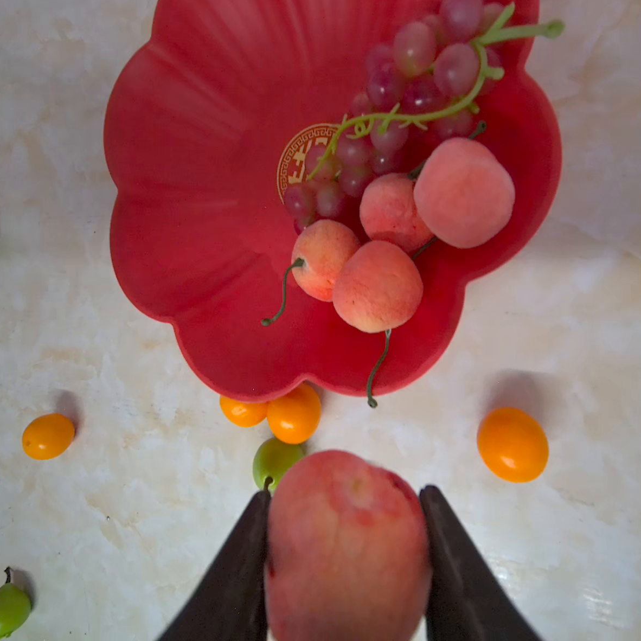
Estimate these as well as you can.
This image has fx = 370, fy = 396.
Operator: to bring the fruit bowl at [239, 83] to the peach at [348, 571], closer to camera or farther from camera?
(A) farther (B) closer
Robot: (B) closer
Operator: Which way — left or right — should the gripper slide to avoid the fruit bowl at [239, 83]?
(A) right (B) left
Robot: (A) right
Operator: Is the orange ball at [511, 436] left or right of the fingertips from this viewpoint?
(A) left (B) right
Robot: (B) right
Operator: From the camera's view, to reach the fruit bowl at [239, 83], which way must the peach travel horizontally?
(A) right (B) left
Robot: (B) left
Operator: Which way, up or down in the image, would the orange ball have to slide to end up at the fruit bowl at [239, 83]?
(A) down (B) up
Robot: (B) up
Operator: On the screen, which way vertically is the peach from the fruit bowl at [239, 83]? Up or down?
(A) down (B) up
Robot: (A) down
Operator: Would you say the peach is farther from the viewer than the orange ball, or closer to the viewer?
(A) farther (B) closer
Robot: (B) closer
